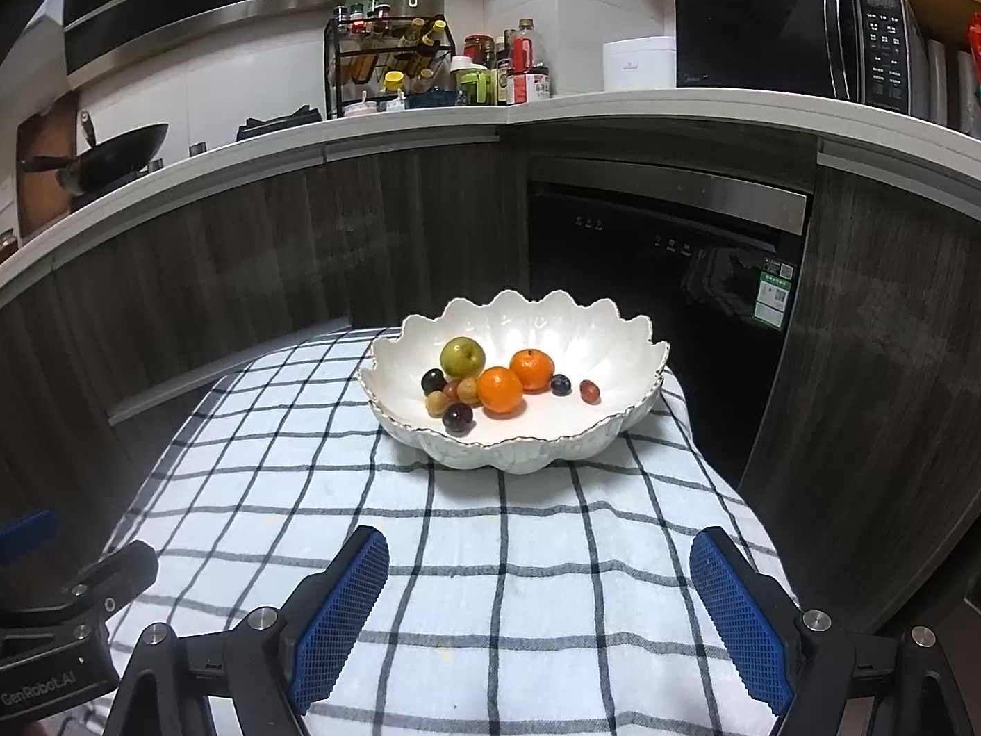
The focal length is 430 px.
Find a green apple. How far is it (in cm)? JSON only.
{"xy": [461, 354], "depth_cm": 43.3}
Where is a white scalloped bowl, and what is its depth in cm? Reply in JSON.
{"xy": [533, 455], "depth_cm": 29.3}
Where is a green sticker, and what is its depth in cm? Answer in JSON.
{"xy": [775, 292], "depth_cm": 45.9}
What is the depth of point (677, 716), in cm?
16.7
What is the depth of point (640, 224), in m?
0.608
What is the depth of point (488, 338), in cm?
49.9
